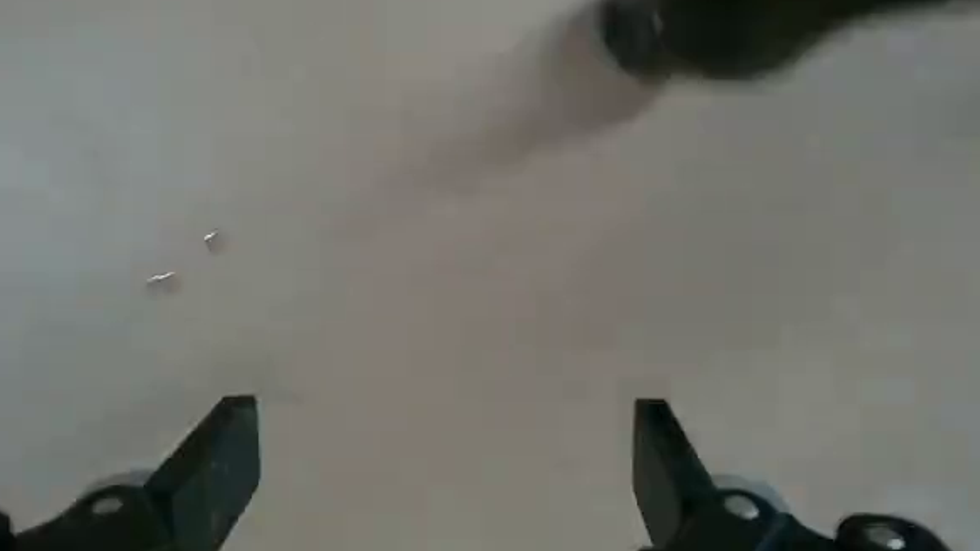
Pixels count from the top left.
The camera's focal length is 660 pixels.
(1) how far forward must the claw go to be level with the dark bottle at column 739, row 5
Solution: Roughly 18.1 cm
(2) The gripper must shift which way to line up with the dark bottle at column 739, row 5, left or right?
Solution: Right
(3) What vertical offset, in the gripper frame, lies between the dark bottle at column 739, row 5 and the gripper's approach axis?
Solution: 12.2 cm up
